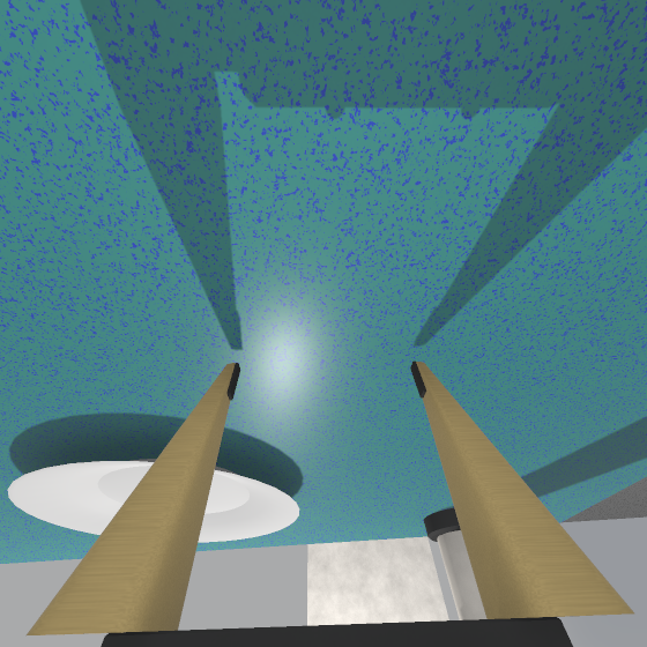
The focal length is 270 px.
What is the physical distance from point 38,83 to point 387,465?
0.917 feet

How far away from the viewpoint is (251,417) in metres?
0.175

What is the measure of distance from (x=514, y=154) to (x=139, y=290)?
14.1 centimetres

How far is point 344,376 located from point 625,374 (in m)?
0.167

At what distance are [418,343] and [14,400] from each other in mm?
230

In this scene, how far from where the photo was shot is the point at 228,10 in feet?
0.199

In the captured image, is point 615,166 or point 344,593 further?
point 344,593

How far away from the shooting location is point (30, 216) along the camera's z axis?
0.290ft

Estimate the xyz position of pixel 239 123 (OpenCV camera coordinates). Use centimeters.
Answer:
(-2.3, -5.6, 7.4)

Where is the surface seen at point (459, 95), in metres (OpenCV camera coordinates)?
(0.037, -0.062, 0.072)

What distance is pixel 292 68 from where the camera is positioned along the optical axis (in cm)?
6.7

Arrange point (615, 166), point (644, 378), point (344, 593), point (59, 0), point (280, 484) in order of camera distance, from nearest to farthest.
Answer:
point (59, 0) → point (615, 166) → point (644, 378) → point (280, 484) → point (344, 593)

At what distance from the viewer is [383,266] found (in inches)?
4.13

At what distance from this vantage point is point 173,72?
67 millimetres

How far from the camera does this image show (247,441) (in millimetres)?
197

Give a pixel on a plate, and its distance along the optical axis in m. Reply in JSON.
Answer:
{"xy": [110, 488], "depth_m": 0.236}

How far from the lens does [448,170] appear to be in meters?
0.084

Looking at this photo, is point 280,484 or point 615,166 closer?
point 615,166
